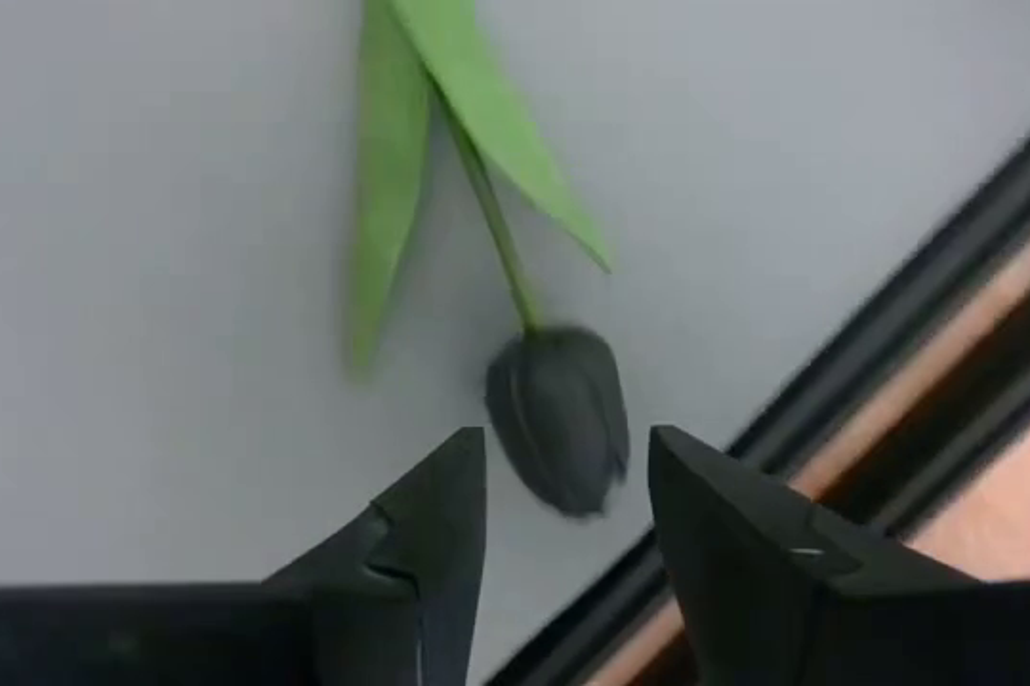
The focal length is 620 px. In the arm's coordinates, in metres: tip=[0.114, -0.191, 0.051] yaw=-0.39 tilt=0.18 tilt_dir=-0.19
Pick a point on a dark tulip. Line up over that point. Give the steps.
Dark tulip: pixel (554, 399)
Spot straight below the gripper: (526, 377)
Gap right in the picture ≈ 0.006 m
Gap up in the picture ≈ -0.004 m
Picture right, in the arm's axes = (cos(yaw), sin(yaw)) = (cos(-0.39), sin(-0.39)) = (0.925, -0.380)
Picture up, in the arm's axes = (-sin(yaw), cos(yaw)) = (0.380, 0.925)
Move = gap right × picture right + gap up × picture up = 0.006 × (0.925, -0.380) + (-0.004) × (0.380, 0.925) = (0.004, -0.006) m
Target = tip + move = (0.114, -0.191) + (0.004, -0.006) = (0.118, -0.197) m
Distance to move = √(0.004² + (-0.006)²) = 0.007 m
Lined up already (within 0.02 m)? 0.007 < 0.02, so yes
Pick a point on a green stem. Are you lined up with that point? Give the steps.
Green stem: pixel (470, 155)
Spot straight below the gripper: (526, 377)
Gap right in the picture ≈ -0.010 m
Gap up in the picture ≈ 0.049 m
Picture right, in the arm's axes = (cos(yaw), sin(yaw)) = (cos(-0.39), sin(-0.39)) = (0.925, -0.380)
Picture up, in the arm's axes = (-sin(yaw), cos(yaw)) = (0.380, 0.925)
Move = gap right × picture right + gap up × picture up = -0.010 × (0.925, -0.380) + 0.049 × (0.380, 0.925) = (0.009, 0.049) m
Target = tip + move = (0.114, -0.191) + (0.009, 0.049) = (0.123, -0.142) m
Distance to move = √(0.009² + 0.049²) = 0.050 m
Lined up (within 0.02 m)? 0.050 ≥ 0.02, so no
